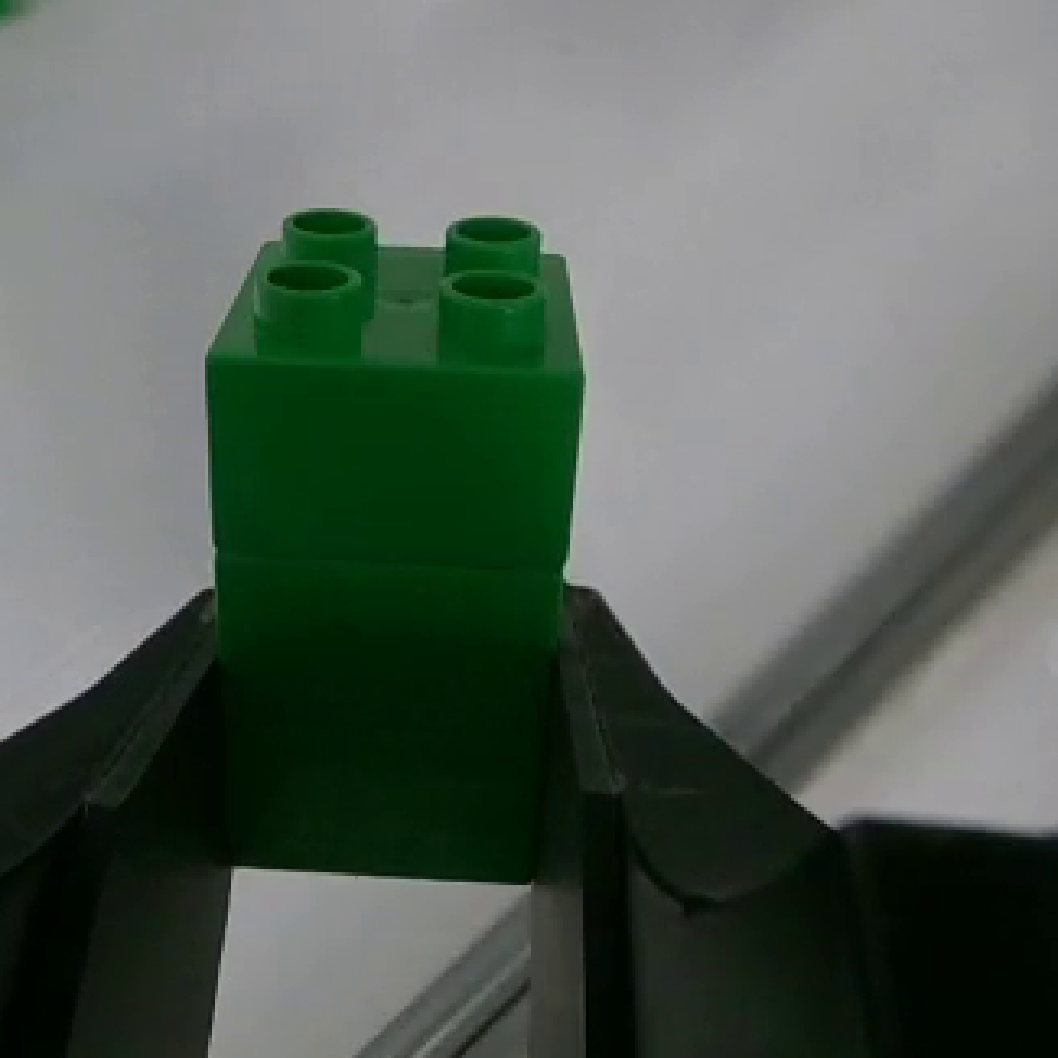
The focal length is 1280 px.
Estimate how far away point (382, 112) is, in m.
0.31
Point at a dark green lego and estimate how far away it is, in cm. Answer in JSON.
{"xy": [395, 385], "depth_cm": 10.6}
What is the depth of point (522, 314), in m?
0.11
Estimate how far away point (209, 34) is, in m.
0.28
